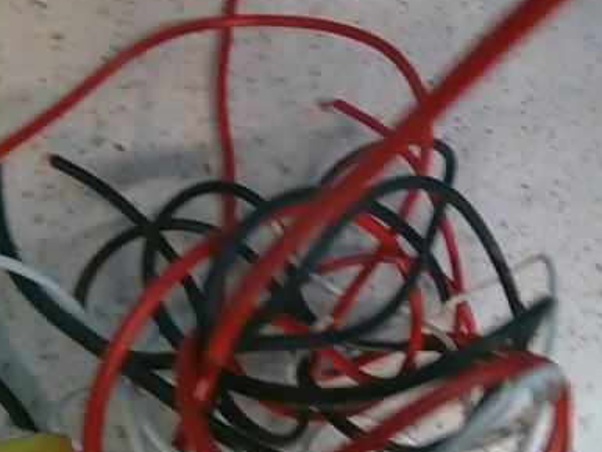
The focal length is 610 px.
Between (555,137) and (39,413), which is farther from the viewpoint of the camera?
(555,137)

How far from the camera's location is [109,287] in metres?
0.15

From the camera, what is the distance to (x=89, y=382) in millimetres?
146

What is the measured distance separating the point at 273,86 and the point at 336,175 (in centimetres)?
3.4

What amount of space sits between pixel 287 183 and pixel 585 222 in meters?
0.12

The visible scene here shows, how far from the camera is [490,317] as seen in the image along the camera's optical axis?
7.82 inches

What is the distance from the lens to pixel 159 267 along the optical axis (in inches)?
6.32

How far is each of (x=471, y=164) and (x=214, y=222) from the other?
0.327ft

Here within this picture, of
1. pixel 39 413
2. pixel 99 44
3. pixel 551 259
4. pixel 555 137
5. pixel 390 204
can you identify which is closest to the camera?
pixel 39 413

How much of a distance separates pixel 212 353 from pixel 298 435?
0.214ft

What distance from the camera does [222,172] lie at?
6.99 inches

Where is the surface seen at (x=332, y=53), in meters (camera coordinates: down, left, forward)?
(-0.058, -0.011, 0.208)

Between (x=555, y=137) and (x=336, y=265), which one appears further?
(x=555, y=137)

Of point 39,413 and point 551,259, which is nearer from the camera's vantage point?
point 39,413

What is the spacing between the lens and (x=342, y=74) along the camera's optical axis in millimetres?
206

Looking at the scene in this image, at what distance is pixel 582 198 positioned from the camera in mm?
235

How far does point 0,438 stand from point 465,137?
0.564 feet

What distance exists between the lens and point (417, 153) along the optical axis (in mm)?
199

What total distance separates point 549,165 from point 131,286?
16.5 cm

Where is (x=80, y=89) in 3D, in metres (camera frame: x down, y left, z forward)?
(-0.036, 0.059, 0.167)

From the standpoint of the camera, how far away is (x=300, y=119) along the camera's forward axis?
194 millimetres

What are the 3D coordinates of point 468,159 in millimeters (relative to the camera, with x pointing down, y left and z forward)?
(-24, -61, 217)

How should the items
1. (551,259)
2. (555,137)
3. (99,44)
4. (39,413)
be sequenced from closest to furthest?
(39,413) → (99,44) → (551,259) → (555,137)
